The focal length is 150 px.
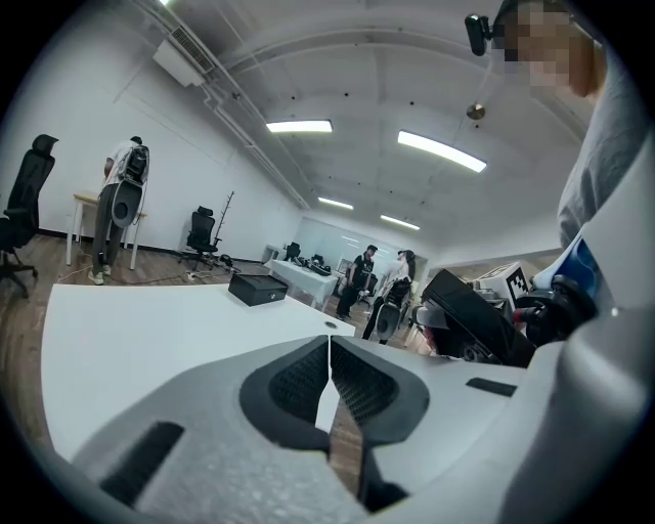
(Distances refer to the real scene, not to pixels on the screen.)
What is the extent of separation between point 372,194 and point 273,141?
10.272ft

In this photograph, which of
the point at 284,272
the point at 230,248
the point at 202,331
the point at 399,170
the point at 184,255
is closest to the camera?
the point at 202,331

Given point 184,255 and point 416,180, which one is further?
point 416,180

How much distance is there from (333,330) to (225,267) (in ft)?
10.86

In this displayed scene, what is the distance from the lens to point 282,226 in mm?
5010

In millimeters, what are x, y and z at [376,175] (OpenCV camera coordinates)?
(1205, -2172, 3550)

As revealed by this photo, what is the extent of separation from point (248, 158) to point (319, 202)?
273.5 cm

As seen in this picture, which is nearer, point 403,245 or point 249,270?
point 249,270

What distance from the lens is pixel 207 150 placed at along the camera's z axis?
207.9cm

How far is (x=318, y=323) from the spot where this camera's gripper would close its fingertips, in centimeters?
53.0

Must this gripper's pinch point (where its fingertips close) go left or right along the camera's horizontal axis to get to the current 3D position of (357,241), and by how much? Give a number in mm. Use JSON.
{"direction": "right", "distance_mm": 909}

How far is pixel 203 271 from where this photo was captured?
2.31 metres

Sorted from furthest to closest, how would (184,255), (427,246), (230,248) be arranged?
(427,246)
(230,248)
(184,255)

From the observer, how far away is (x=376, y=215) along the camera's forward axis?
4.76 m

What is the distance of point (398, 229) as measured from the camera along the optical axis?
4.59m

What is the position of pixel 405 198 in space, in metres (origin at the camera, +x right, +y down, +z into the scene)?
(2.183, -1.781, 3.940)

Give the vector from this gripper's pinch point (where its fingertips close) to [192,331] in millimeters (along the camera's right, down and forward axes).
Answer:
(-314, 106, 155)

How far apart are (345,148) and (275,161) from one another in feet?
5.50

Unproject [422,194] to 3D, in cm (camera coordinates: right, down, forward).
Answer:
(243.3, -171.8, 349.4)

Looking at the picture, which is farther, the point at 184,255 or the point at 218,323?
the point at 184,255

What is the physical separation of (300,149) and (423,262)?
4.83m

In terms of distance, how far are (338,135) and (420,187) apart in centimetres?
226.8

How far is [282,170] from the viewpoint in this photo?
3597mm

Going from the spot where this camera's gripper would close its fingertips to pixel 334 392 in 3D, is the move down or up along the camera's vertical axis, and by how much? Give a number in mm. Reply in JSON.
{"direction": "down", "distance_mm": 220}

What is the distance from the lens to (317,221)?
5126 mm

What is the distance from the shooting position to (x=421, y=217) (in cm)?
448.1

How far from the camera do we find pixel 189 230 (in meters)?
2.26
